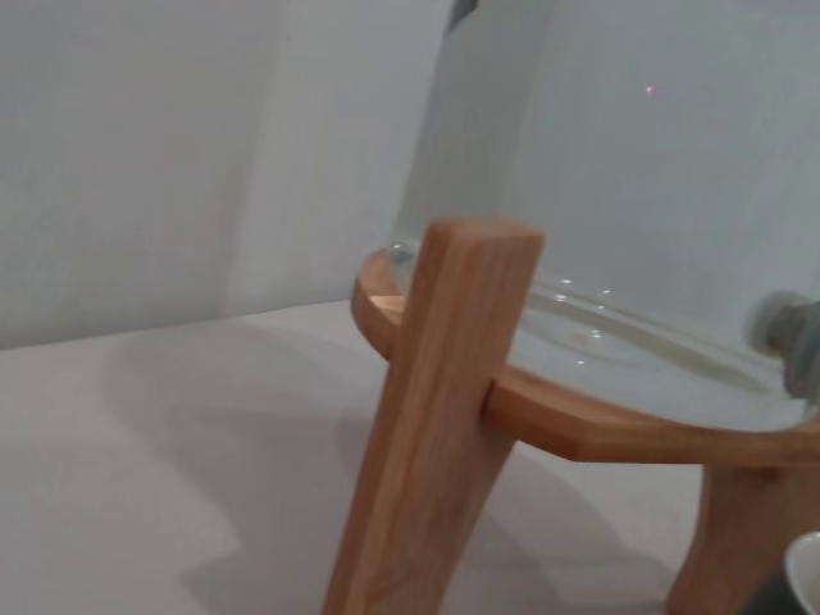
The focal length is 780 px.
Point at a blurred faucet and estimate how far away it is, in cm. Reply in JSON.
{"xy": [795, 336], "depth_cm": 20.2}
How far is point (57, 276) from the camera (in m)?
0.36
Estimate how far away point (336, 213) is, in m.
0.48
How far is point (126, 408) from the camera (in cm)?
32.9
